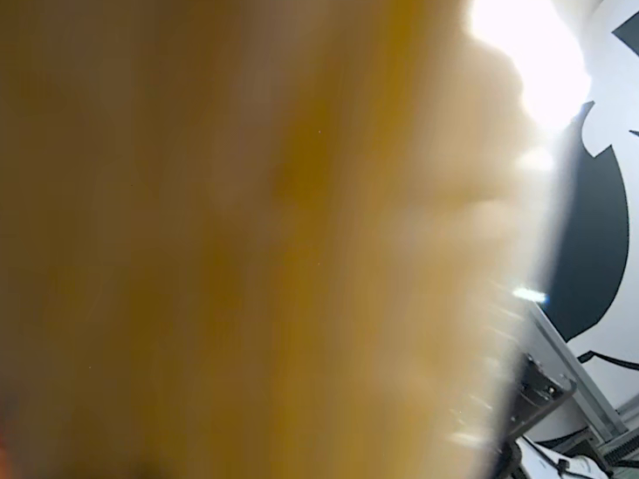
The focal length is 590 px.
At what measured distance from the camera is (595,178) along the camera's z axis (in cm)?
70.0

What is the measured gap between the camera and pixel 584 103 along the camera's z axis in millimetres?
675

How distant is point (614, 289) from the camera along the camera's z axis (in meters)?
0.737

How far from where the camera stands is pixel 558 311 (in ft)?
2.441

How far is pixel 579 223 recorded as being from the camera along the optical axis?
71.4 cm
